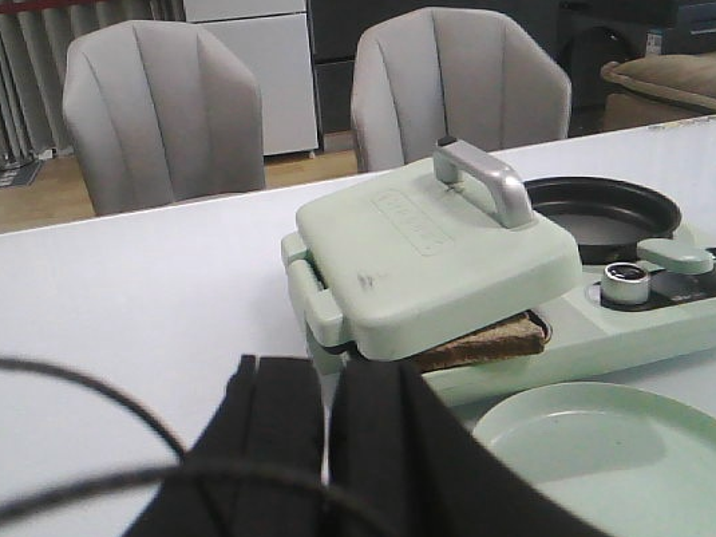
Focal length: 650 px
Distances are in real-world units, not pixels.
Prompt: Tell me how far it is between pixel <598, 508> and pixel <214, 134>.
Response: About 152.2 centimeters apart.

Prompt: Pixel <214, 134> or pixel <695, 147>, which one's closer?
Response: It's pixel <695, 147>.

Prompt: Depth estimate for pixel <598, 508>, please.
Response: Somewhere near 40.6 centimeters.

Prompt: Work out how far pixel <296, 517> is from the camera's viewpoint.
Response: The depth is 7.8 centimeters.

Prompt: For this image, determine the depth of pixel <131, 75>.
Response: It's roughly 165.1 centimeters from the lens.

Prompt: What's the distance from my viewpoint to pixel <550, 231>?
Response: Around 45.9 centimeters.

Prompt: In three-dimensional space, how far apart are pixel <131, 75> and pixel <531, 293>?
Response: Somewhere around 148.4 centimeters.

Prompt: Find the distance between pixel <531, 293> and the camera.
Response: Depth: 44.1 centimeters.

